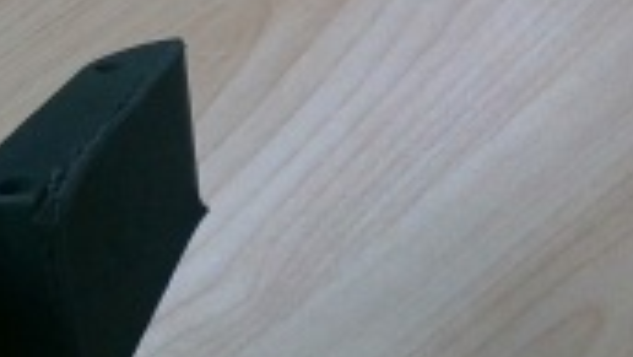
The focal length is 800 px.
From the lens, the surface at (333, 60) is about 8.7 inches away.
Along the camera's viewing axis, the surface at (27, 46) is 9.9 inches out.
Depth-wise, the surface at (12, 108) exceeds the surface at (79, 149) by 6.4 inches.
The surface at (49, 344) and the surface at (27, 46) sit about 7.6 inches from each other.
